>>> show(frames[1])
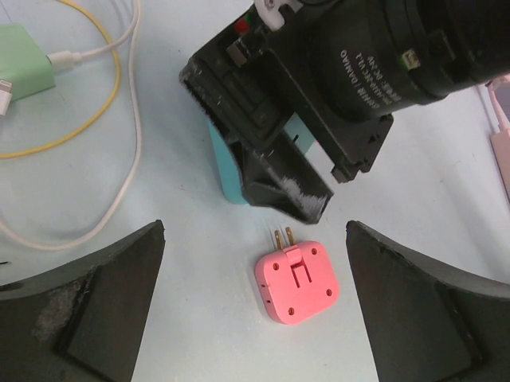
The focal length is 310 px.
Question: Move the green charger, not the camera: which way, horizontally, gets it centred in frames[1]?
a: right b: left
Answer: a

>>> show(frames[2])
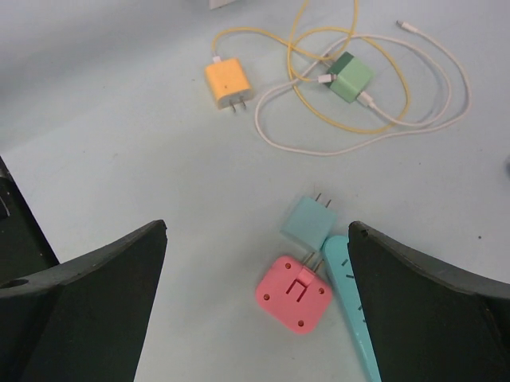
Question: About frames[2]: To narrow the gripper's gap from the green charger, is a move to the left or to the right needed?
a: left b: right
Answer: b

